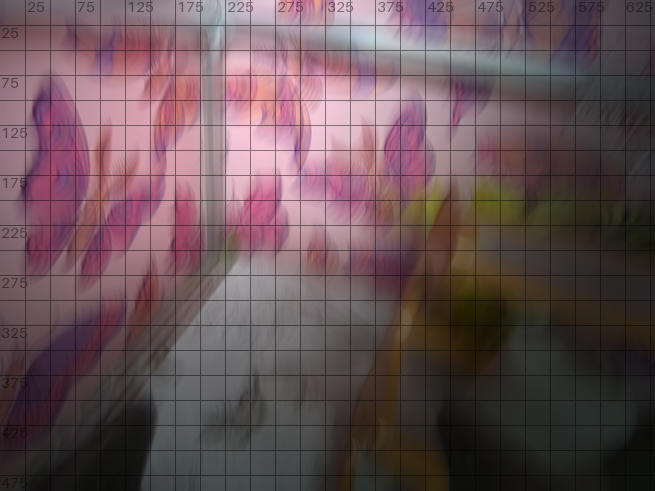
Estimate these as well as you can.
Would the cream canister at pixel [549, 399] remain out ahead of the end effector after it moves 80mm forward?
no
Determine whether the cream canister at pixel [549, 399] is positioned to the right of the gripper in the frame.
yes
